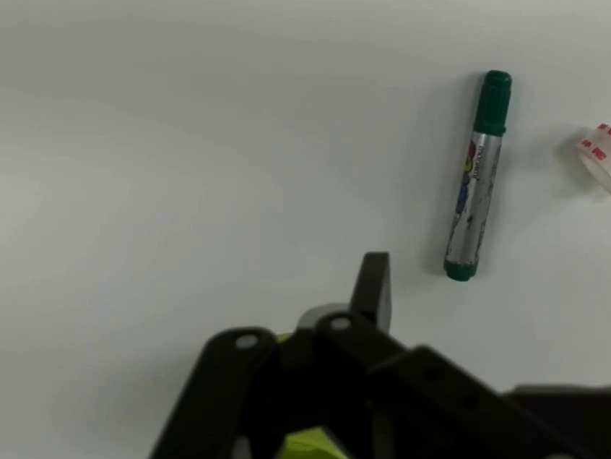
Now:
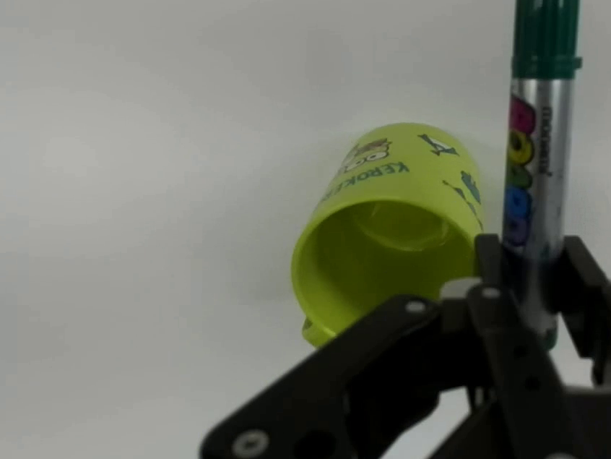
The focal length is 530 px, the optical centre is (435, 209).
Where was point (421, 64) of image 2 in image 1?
[328, 285]
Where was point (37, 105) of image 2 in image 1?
out of view
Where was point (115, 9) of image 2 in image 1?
[37, 214]
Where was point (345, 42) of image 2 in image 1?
[261, 261]
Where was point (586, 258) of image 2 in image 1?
on the gripper
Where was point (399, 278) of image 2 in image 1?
out of view
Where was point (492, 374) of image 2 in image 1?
on the gripper
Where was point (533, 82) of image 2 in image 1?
moved
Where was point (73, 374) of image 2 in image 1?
out of view
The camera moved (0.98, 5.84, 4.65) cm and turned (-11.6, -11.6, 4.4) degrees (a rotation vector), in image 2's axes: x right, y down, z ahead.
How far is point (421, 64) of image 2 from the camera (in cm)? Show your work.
In image 1: (328, 285)
Lens distortion: small
With the camera's turn undone = (328, 285) rotated by (11.6, 11.6, -4.4) degrees = (439, 180)
Parallax in y = 180 - 64 = 116 px
Pixels from centre = 180 - 209 = -29 px
Depth = (focal length · move down - pixels from centre · move ahead) / parallax = (530 · 5.84 - (-29) · 4.65) / 116 = (3095.2 - (-134.85)) / 116 = 3230.05 / 116 = 27.8 cm
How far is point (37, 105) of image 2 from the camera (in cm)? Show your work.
In image 1: out of view, so can't triangulate
Depth ≈ 30.0 cm
